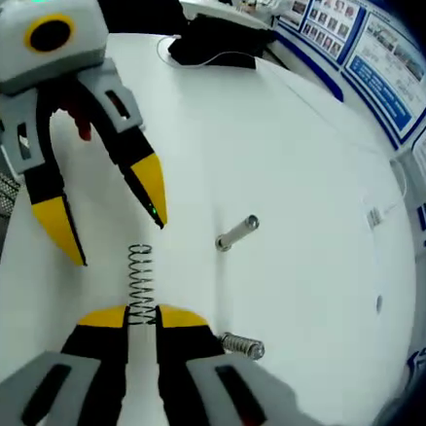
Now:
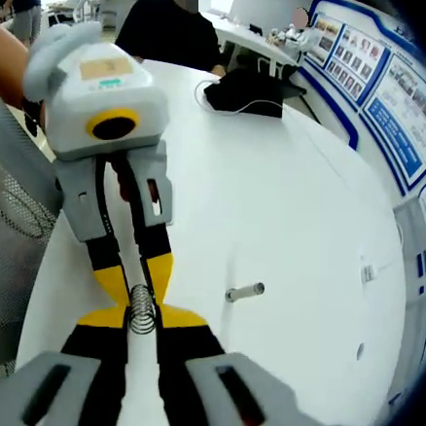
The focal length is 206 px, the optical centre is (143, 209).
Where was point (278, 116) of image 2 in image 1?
[252, 67]
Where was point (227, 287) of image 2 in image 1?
[216, 235]
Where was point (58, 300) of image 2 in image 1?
[25, 270]
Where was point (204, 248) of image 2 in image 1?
[181, 193]
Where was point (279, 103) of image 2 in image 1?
[250, 54]
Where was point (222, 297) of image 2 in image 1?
[210, 247]
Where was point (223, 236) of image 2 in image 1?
[201, 179]
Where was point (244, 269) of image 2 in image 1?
[232, 214]
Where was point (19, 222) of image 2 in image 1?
out of view
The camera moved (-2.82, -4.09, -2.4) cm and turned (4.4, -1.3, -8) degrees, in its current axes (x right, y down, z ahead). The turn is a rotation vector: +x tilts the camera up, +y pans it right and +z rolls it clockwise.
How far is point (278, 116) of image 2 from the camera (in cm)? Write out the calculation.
In image 1: (252, 67)
Lens distortion: too large to triangulate
Depth: about 41.2 cm
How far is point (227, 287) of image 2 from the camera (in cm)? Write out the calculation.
In image 1: (216, 235)
Lens distortion: too large to triangulate
Depth: about 21.3 cm
